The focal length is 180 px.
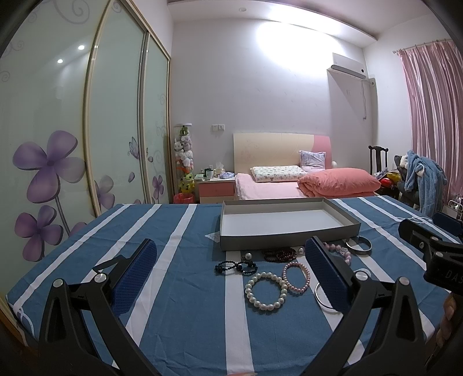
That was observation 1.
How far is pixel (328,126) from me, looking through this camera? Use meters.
About 2.34 m
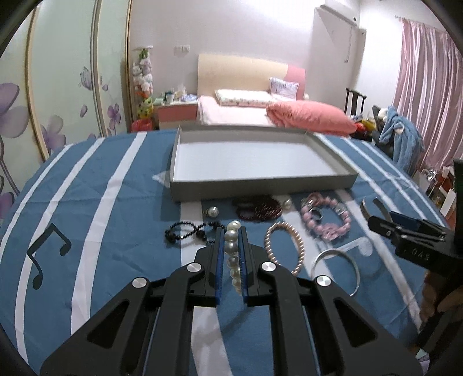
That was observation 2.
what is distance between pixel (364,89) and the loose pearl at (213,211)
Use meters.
About 3.30 m
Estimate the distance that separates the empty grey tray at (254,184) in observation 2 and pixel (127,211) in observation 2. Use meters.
About 0.17 m
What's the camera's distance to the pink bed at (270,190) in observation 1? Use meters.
About 1.71 m
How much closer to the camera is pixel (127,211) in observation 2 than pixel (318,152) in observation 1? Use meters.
2.13 m
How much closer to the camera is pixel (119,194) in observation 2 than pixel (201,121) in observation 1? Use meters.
2.05 m
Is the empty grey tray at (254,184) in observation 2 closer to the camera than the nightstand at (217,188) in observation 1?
Yes
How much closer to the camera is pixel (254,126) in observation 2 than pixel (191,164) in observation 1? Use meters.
1.86 m
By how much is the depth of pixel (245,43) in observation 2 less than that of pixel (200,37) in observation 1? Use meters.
0.27 m
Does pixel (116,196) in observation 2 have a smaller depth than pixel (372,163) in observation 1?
Yes
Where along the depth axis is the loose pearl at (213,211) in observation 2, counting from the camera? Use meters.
About 0.21 m
